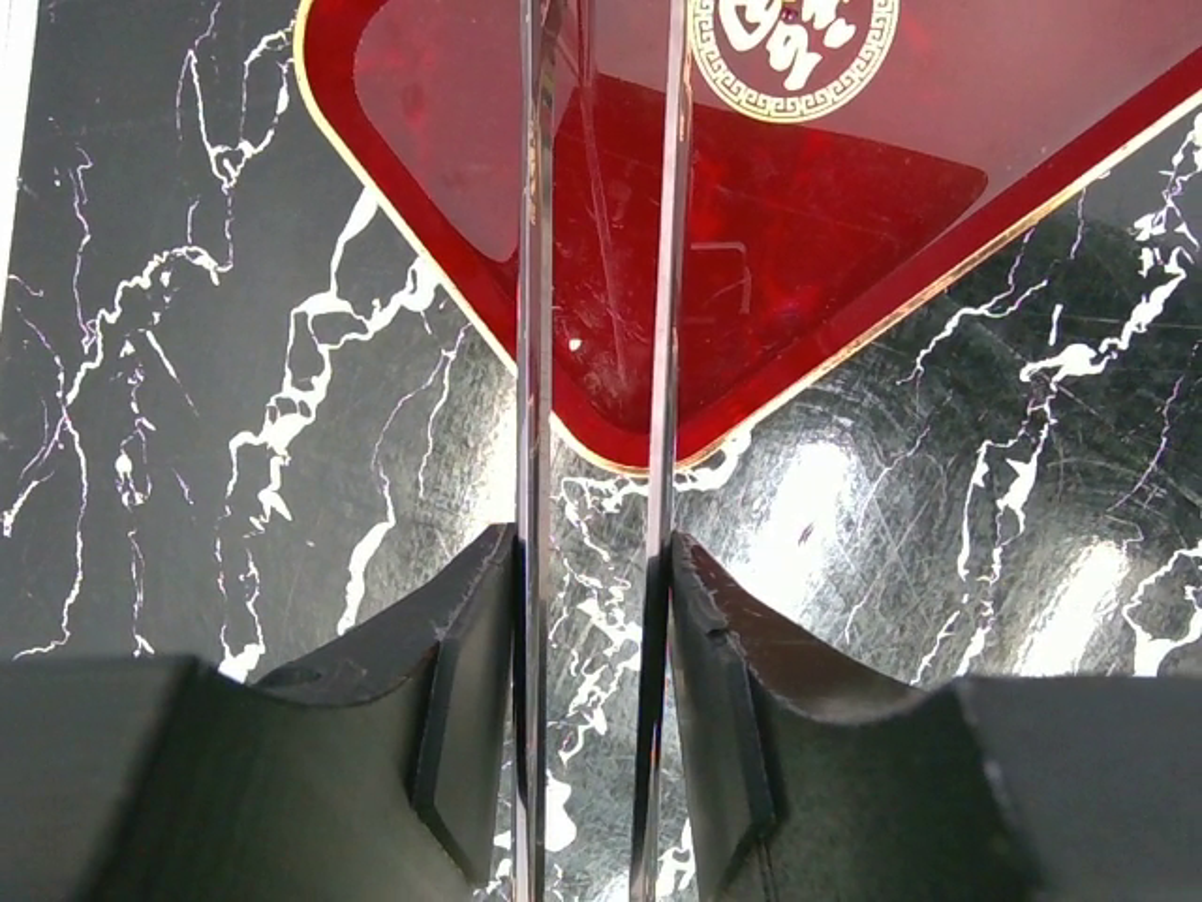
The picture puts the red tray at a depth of 20.2 centimeters.
